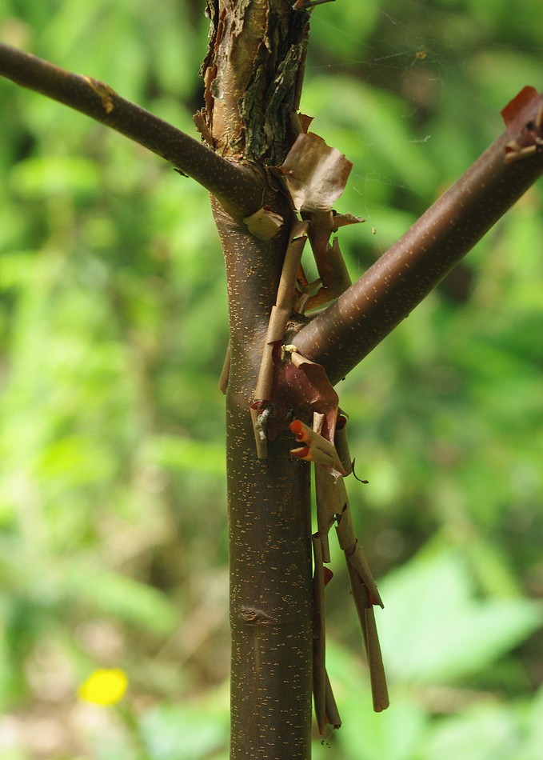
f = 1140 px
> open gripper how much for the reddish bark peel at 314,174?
about 26 mm
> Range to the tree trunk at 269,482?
about 379 mm
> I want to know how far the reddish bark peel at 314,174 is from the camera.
about 375 mm
